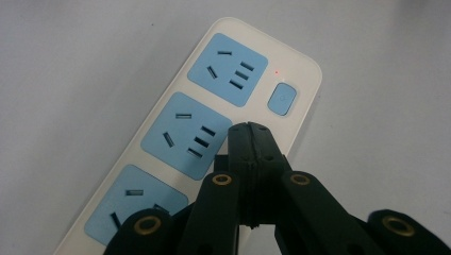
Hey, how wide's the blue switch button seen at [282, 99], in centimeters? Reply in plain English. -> The breadth of the blue switch button seen at [282, 99] is about 1.1 cm.
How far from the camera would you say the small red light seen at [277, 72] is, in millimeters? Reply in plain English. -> Seen from the camera, the small red light seen at [277, 72] lies at a depth of 124 mm.
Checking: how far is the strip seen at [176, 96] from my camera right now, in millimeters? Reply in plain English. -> The depth of the strip seen at [176, 96] is 116 mm.
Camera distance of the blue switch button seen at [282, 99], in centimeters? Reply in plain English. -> Seen from the camera, the blue switch button seen at [282, 99] lies at a depth of 12.1 cm.
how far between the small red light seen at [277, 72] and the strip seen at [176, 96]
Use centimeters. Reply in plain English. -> The 3D distance between the small red light seen at [277, 72] and the strip seen at [176, 96] comes to 5.5 cm.
